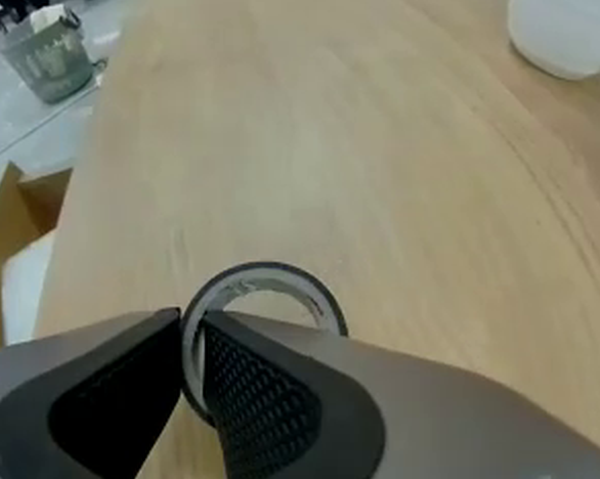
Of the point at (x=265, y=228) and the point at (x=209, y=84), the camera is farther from the point at (x=209, y=84).
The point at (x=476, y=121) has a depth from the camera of 0.198 metres.
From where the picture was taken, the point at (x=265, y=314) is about 0.147 metres away.
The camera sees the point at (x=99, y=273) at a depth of 0.146 metres.
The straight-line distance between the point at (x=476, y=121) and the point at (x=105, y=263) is 0.246 metres.
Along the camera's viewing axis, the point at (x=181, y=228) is 0.160 metres out.
